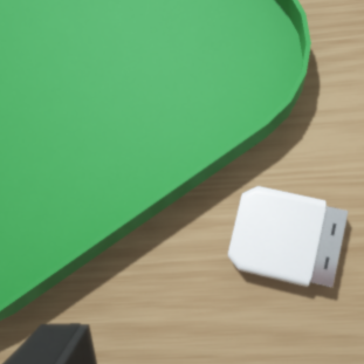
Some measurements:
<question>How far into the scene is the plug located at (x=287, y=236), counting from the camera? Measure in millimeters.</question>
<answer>The range from the camera to the plug located at (x=287, y=236) is 138 millimeters.</answer>
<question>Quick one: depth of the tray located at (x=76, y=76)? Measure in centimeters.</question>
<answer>From the lens, the tray located at (x=76, y=76) is about 18.8 centimeters away.</answer>
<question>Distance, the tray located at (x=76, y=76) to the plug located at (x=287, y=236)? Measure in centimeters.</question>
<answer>Taking depth into account, the tray located at (x=76, y=76) and the plug located at (x=287, y=236) are 13.3 centimeters apart.</answer>
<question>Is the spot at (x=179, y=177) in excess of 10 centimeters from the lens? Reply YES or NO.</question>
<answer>YES</answer>
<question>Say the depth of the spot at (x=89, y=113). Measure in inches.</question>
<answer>In camera coordinates, the spot at (x=89, y=113) has a depth of 7.2 inches.</answer>
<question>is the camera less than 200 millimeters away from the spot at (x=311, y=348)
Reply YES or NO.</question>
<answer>YES</answer>
